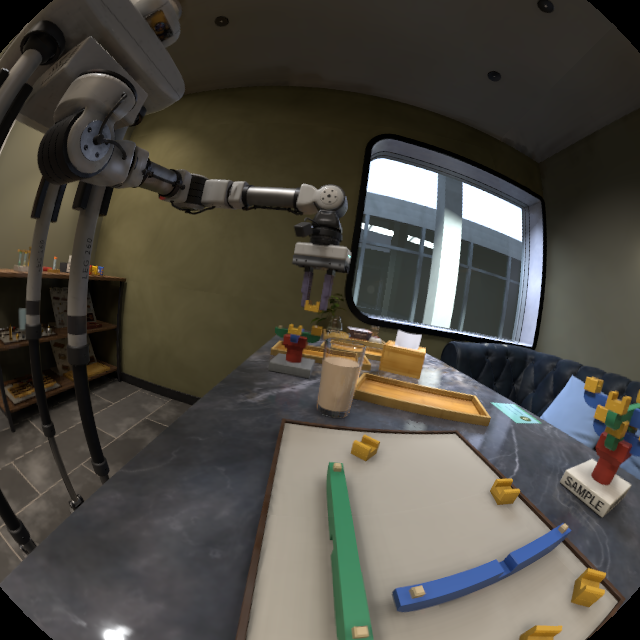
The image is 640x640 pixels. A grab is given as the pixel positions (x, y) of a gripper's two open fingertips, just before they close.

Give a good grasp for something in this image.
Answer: [[351, 443], [379, 458]]

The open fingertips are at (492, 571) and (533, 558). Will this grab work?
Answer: No

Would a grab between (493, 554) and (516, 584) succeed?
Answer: Yes

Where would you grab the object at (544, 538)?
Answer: [[487, 559], [506, 588]]

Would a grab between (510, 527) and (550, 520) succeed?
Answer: No

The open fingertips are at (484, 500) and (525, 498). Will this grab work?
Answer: Yes

